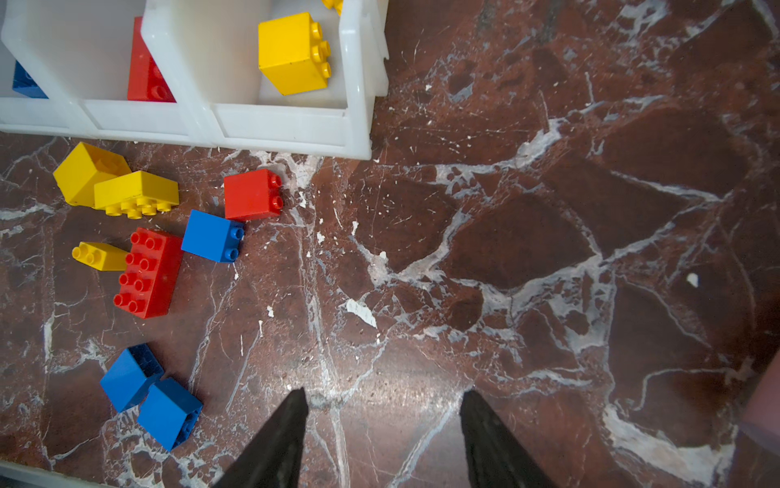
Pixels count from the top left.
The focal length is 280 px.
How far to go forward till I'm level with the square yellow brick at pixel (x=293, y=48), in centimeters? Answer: 16.2 centimeters from the fingertips.
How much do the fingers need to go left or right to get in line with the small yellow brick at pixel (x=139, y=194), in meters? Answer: About 0.183 meters to the left.
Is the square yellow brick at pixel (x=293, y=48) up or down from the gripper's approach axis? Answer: Shift up.
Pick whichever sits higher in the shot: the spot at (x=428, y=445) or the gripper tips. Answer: The gripper tips are higher in the shot.
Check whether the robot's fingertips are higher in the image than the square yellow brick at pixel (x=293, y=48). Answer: No.
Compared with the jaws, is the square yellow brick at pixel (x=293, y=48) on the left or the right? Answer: Left, as far as I can tell.
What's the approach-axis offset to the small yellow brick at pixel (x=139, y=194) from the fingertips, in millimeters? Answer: It's 147 millimeters.
